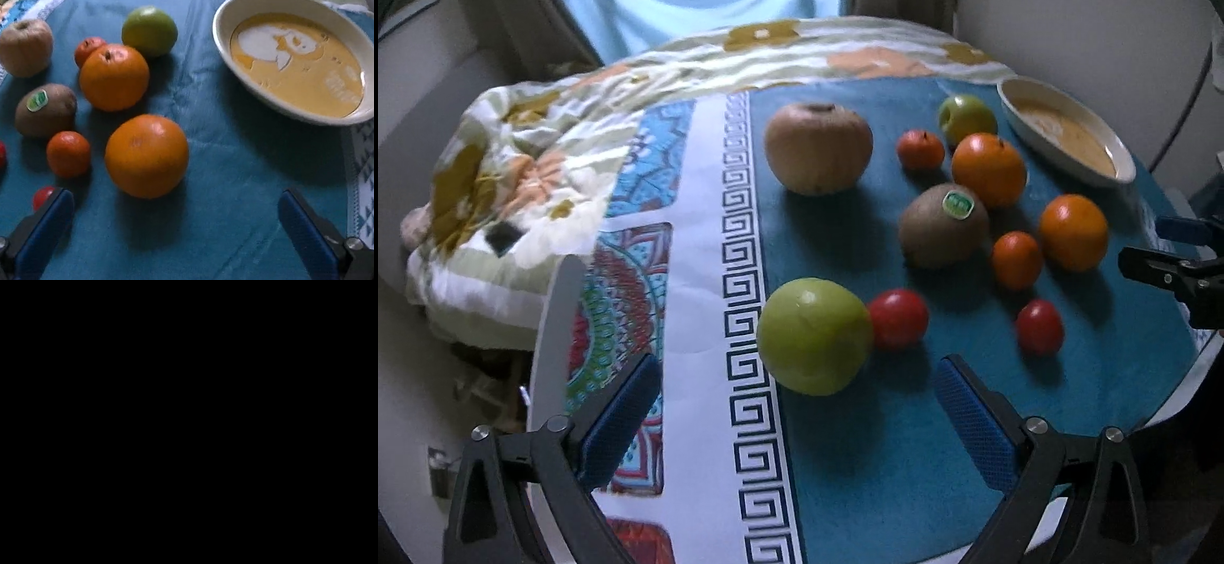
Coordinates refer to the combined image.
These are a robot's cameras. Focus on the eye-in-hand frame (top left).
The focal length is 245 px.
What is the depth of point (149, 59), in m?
0.244
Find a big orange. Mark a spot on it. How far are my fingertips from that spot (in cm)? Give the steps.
Where the fingertips would meet: at (176, 188), depth: about 12.9 cm
Big orange: at (147, 155), depth: about 14.6 cm
Forward = object depth - fingertip depth = 14.6 - 12.9 = 1.7 cm
Right of the fingertips: about -1.7 cm
Down from the fingertips: about -1.5 cm
Straight-line distance = sqrt(forward^2 + right^2 + down^2) = sqrt(1.7^2 + (-1.7)^2 + (-1.5)^2) = 2.8 cm
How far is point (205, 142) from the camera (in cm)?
19.4
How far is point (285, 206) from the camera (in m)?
0.099
